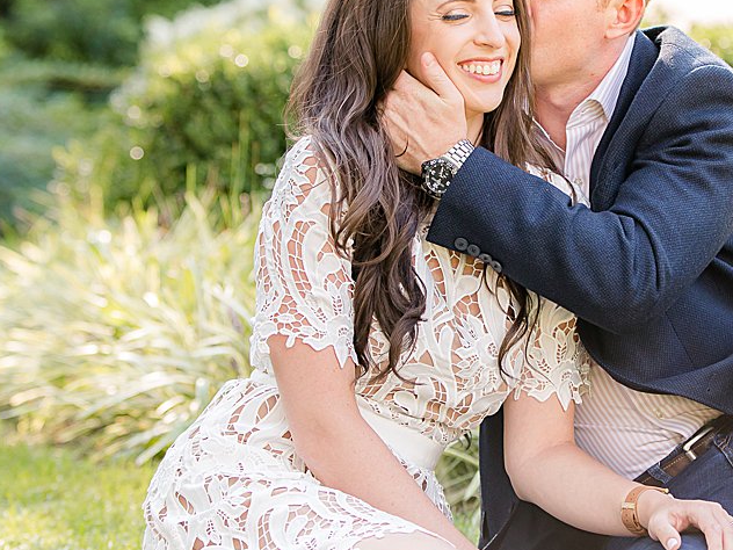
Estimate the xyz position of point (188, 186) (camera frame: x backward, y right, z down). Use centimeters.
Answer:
(-619, -70, -35)

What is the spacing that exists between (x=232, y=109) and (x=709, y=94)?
3.66 metres

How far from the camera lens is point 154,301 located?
16.3 ft

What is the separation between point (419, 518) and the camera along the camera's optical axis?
102 inches

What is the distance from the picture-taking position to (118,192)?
657 cm

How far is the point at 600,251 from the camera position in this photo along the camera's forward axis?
2431 mm

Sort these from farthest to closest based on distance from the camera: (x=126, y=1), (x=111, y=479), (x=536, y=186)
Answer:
(x=126, y=1), (x=111, y=479), (x=536, y=186)

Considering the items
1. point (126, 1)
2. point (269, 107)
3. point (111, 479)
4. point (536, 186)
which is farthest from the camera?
point (126, 1)

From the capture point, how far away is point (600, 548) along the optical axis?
9.48 feet

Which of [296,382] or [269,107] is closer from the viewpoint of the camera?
[296,382]

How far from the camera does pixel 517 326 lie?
2683 mm

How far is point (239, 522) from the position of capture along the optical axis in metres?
2.56

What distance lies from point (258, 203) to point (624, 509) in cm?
315

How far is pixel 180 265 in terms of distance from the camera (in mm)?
5175

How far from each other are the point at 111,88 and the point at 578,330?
36.3 feet

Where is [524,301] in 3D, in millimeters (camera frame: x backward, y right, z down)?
(-2694, 280, 46)

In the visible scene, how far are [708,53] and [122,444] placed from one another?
261cm

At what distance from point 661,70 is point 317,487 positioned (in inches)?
37.1

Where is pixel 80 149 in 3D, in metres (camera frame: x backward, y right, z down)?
(-7.88, -1.43, -0.63)

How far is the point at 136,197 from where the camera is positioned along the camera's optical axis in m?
6.44

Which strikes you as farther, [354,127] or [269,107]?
[269,107]

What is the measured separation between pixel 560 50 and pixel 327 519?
3.06 feet

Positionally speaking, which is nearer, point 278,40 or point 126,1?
point 278,40
